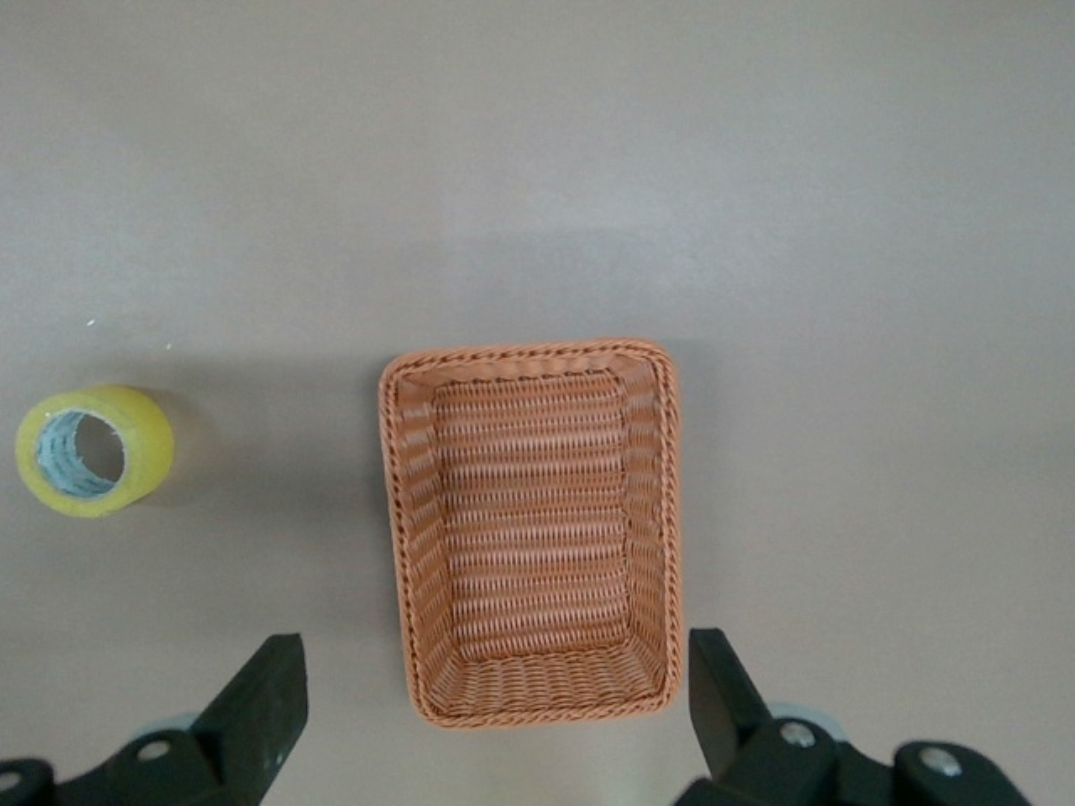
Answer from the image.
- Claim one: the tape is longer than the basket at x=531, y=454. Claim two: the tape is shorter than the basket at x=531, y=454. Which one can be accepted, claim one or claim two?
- Claim two.
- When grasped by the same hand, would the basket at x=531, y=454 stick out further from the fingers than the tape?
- Yes.
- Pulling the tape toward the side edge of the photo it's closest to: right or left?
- Left.
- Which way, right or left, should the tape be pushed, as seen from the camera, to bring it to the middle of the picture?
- Right.
